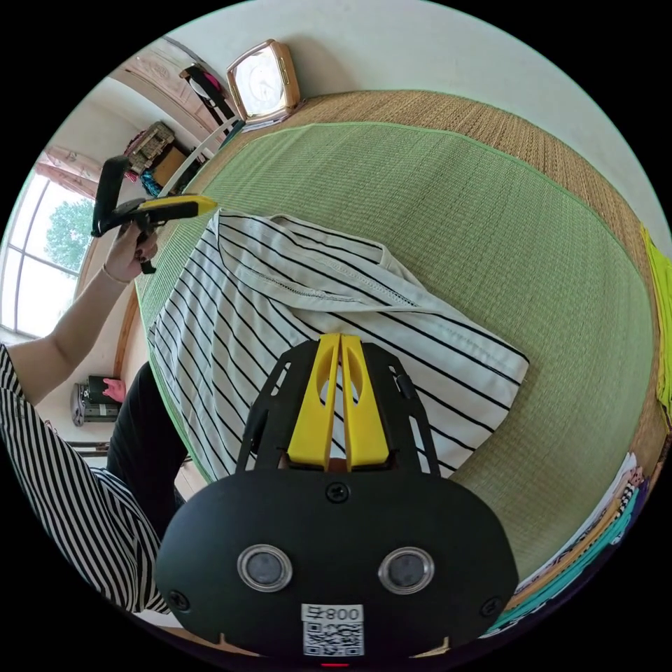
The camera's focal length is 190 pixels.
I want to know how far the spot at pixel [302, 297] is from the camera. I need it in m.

It's roughly 0.215 m from the lens.

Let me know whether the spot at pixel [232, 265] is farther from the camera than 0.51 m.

No.

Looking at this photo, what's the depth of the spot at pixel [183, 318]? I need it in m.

0.304 m.

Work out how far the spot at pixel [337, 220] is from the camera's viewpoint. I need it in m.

The camera is 0.232 m from the spot at pixel [337, 220].

